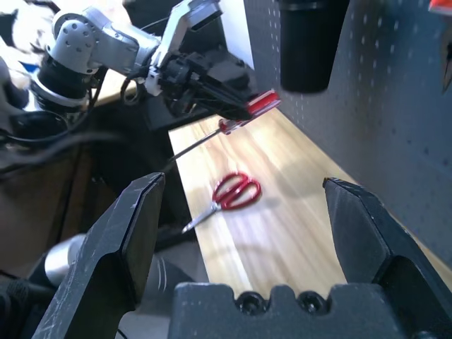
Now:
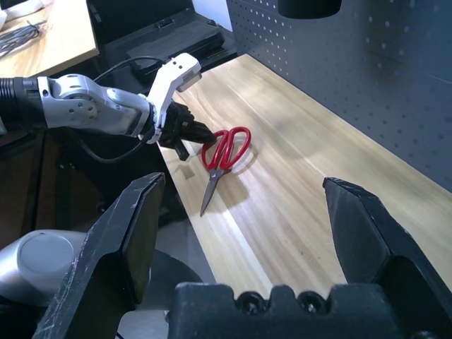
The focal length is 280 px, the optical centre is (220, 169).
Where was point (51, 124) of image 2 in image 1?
moved
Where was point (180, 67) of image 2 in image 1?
moved
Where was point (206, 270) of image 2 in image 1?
hidden
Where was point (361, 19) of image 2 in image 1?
[352, 92]
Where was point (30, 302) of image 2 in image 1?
hidden
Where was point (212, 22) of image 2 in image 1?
[241, 63]
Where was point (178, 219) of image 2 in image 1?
[189, 240]
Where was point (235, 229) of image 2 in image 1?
[234, 254]
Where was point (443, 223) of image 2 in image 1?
hidden
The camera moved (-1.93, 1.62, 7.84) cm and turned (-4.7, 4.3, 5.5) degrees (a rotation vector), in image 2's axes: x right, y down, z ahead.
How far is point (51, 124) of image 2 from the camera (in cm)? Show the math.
Same point in image 1: it moved, so can't triangulate
Depth ≈ 33.3 cm
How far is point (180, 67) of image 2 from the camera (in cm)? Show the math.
Same point in image 1: it moved, so can't triangulate
Depth ≈ 38.3 cm
